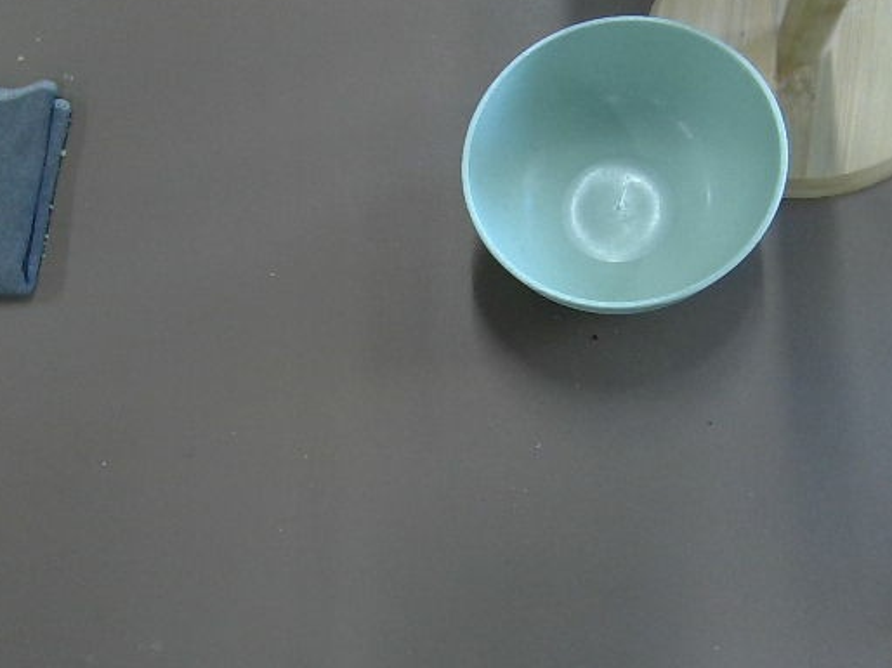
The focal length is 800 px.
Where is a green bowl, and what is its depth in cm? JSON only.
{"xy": [627, 143], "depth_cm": 38.5}
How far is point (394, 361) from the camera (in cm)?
39.6
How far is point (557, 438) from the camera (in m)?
0.373
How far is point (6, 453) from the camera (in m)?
0.423
